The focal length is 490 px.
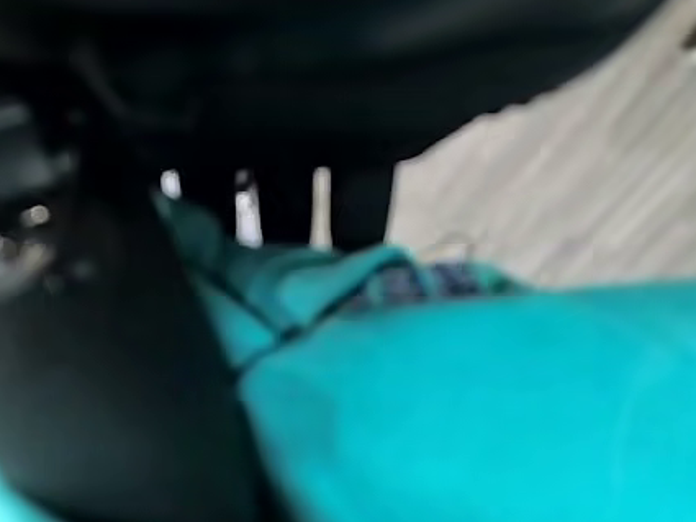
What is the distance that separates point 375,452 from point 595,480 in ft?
0.096

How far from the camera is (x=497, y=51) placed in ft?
0.214

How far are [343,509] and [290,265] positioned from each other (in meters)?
0.042

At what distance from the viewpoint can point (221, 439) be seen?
68 millimetres

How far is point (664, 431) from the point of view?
0.076 m

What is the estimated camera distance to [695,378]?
8.0 centimetres

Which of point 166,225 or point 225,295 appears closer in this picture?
point 166,225

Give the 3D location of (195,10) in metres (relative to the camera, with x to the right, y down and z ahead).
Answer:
(-0.016, -0.026, 0.052)

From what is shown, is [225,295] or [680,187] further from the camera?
[680,187]

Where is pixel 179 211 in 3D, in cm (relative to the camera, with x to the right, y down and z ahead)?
(-3.1, -0.9, 8.9)

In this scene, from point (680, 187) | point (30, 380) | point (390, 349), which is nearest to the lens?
point (30, 380)

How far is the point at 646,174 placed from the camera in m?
1.193

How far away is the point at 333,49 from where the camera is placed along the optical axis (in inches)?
2.32

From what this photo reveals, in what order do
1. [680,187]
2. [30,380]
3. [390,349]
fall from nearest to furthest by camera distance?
[30,380] → [390,349] → [680,187]

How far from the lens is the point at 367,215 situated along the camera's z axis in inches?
4.28

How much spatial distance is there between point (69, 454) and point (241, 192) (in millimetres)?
62

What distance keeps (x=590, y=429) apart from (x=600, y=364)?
0.034ft

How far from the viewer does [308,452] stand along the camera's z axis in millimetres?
70

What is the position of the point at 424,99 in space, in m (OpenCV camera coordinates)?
(0.010, -0.021, 0.069)

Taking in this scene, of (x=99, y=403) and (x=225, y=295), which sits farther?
(x=225, y=295)

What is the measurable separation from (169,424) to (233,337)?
1.8cm

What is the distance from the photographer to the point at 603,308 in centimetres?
8.6
